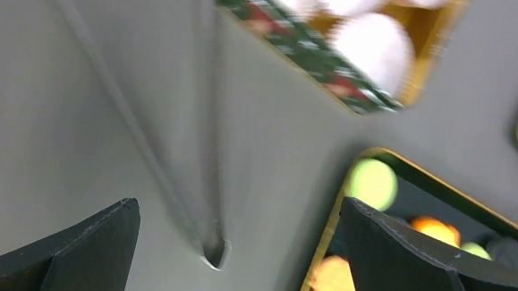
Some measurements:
Give the distance from the end effector fingertips to the tray near (477, 223).

About 0.324 m.

